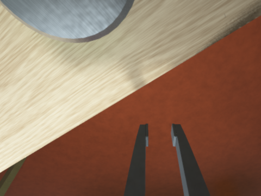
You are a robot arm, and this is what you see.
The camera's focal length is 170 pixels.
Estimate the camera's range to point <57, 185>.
171.5 cm
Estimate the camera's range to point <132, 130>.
125.7 cm
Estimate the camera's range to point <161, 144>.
134.5 cm
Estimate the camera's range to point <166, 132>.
126.3 cm
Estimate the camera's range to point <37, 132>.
20.9 cm
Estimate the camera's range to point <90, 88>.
17.1 cm
